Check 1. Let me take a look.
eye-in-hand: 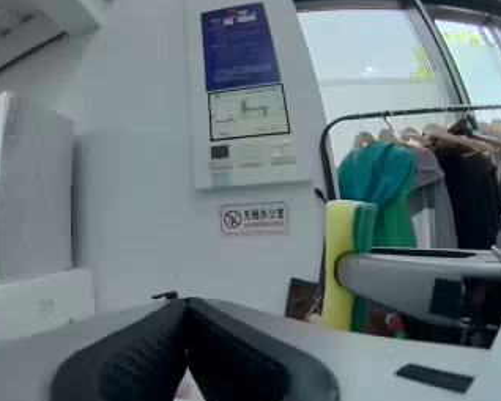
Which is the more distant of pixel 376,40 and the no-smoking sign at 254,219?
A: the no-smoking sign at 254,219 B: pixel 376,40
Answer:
B
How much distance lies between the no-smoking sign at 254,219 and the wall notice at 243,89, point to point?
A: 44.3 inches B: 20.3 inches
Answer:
B
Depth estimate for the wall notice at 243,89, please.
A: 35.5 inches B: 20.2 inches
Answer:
A
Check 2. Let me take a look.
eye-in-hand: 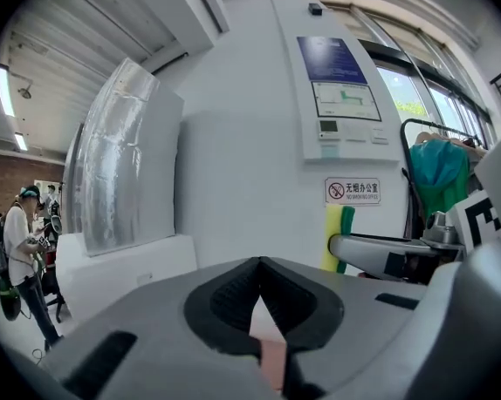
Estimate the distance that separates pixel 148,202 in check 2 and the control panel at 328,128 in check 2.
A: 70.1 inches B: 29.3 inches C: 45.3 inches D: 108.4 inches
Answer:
B
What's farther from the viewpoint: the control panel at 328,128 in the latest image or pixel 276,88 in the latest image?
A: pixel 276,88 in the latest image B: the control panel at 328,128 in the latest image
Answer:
A
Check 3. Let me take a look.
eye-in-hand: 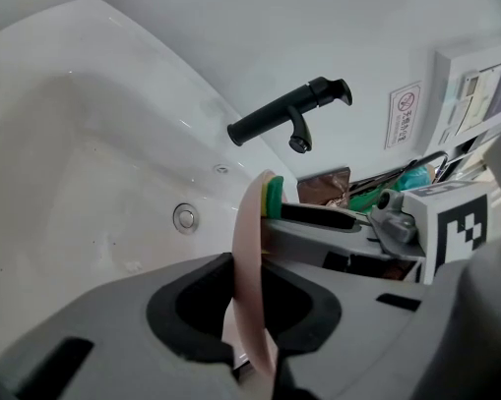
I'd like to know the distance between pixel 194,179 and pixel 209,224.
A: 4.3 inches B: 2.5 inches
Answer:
A
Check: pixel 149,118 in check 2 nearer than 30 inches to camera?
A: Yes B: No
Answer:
A
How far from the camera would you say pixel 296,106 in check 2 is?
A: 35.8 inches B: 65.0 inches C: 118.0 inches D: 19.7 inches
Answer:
D
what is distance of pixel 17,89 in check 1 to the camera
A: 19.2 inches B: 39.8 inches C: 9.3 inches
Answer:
B
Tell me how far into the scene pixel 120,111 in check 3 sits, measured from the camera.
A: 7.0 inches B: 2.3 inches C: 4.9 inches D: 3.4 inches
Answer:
C
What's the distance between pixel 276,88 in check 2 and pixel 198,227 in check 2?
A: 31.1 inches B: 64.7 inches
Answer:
A
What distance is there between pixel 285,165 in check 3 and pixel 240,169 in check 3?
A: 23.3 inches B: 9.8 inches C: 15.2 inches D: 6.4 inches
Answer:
B
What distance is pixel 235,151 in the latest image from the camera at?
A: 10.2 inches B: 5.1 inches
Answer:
A
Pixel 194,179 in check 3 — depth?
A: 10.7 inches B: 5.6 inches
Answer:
A
